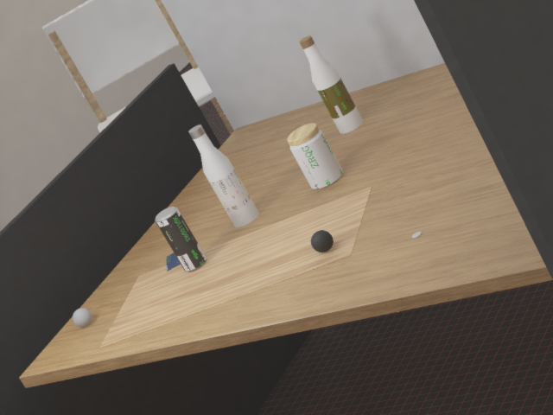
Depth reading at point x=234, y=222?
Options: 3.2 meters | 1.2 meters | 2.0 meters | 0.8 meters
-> 3.2 meters
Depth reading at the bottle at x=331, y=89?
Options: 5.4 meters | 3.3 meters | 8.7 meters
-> 3.3 meters
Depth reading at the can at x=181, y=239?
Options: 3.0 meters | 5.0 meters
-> 3.0 meters
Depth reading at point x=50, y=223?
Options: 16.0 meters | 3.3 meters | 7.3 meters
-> 3.3 meters
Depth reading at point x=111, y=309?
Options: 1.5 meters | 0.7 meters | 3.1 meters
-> 3.1 meters
